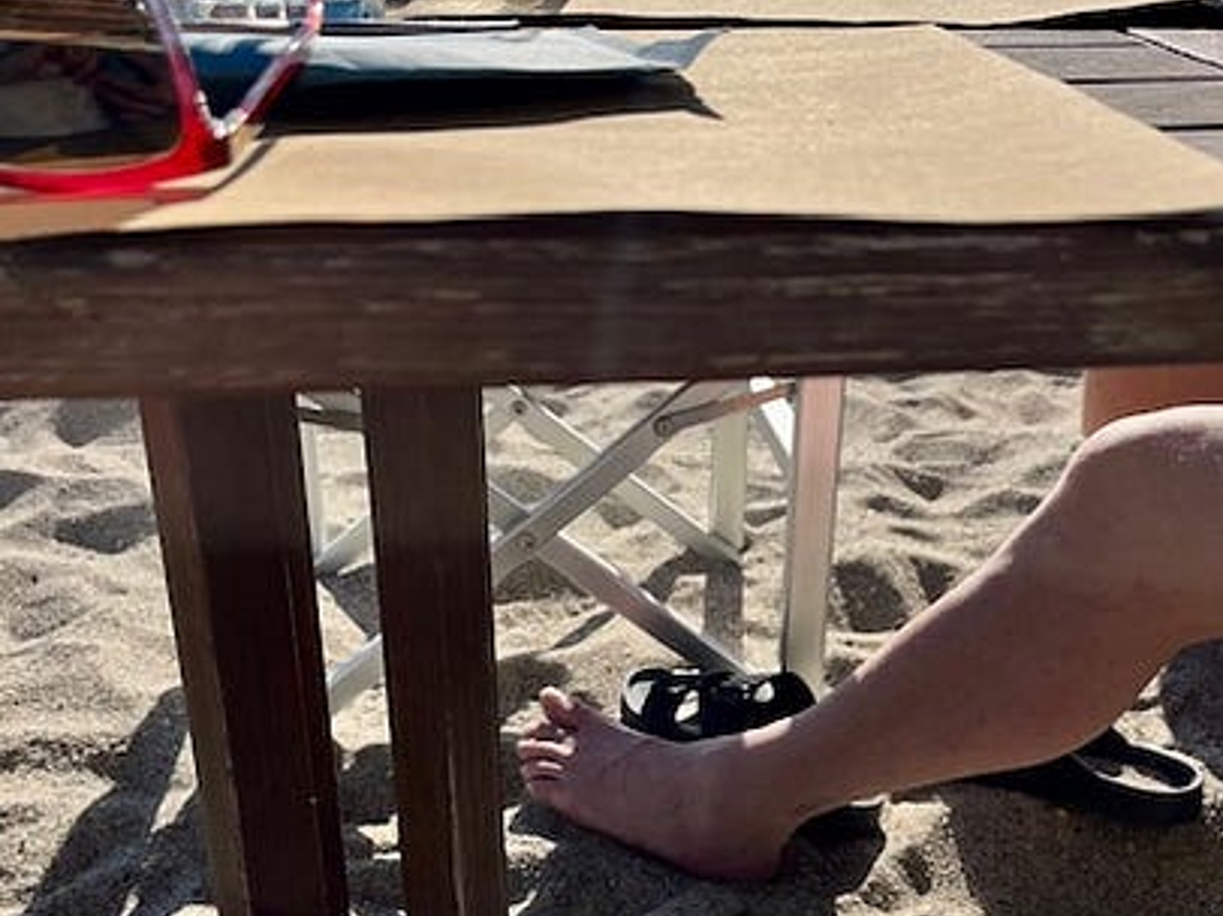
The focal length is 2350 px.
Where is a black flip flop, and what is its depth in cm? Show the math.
Position in the image: (727, 715)
Opposite edges: (640, 670), (881, 806)
Apparent size = √((881 - 640)² + (806 - 670)²) = 277 px
True size ≈ 23.0 cm
Depth = focal length · true size / apparent size = 2350 · 23.0 / 277 = 195.1 cm
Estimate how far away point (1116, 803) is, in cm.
188.0
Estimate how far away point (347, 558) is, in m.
2.308
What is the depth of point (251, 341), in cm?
93.5
